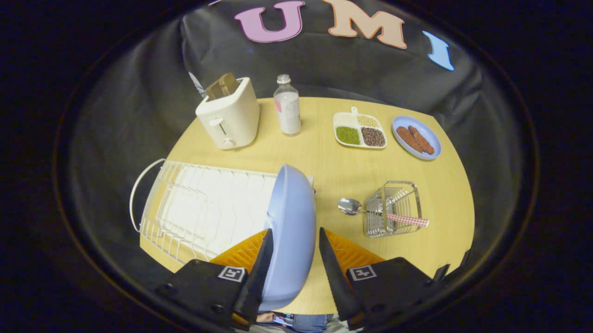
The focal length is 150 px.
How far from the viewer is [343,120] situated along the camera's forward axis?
0.457m

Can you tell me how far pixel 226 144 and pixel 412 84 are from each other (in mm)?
850

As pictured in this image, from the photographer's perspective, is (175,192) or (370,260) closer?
(370,260)

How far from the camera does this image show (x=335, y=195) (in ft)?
1.084

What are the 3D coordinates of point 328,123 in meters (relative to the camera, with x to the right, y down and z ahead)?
(0.086, -0.184, 0.466)

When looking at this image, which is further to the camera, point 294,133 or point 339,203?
point 294,133

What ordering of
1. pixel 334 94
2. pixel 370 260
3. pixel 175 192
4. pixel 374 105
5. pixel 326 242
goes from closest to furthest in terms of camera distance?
pixel 370 260 → pixel 326 242 → pixel 175 192 → pixel 374 105 → pixel 334 94

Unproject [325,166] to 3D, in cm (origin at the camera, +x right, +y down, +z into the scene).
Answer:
(5.9, -1.6, 37.4)

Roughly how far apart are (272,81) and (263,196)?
674 millimetres

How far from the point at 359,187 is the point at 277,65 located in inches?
27.55

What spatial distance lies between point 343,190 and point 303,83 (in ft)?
2.107

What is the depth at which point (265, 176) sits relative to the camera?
0.359 metres

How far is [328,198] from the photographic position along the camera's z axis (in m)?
0.329

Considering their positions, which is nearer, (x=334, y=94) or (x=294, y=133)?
(x=294, y=133)

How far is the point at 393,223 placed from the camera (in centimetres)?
25.9

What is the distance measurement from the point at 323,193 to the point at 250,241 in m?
0.242

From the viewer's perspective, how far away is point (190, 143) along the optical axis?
1.512 feet

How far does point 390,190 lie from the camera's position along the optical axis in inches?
10.01

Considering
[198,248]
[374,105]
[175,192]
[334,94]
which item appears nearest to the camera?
[198,248]

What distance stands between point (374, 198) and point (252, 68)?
80.4 centimetres

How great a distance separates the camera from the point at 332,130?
446 millimetres

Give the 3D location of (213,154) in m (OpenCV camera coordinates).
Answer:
(-0.275, -0.063, 0.414)

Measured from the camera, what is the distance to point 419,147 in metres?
0.375
